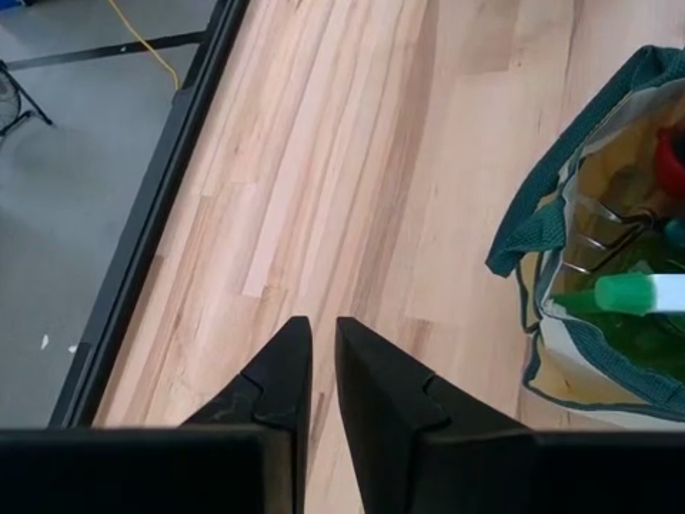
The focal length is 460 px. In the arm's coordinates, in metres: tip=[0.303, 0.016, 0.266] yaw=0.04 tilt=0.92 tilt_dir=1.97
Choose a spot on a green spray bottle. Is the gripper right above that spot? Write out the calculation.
Green spray bottle: at (664, 293)
Spot straight below the gripper: (455, 453)
Offset right in the picture: about 0.101 m
Offset up in the picture: about 0.036 m
Picture right, in the arm's axes = (cos(yaw), sin(yaw)) = (cos(0.04), sin(0.04)) = (0.999, 0.040)
Picture up, in the arm's axes = (-sin(yaw), cos(yaw)) = (-0.040, 0.999)
Move = offset right * picture right + offset up * picture up = 0.101 * (0.999, 0.040) + 0.036 * (-0.040, 0.999) = (0.099, 0.040) m
Goal = tip + move = (0.303, 0.016) + (0.099, 0.040) = (0.402, 0.056) m
Distance to move = sqrt(0.099^2 + 0.040^2) = 0.107 m
Lined up (within 0.02 m)? 0.107 >= 0.02, so no
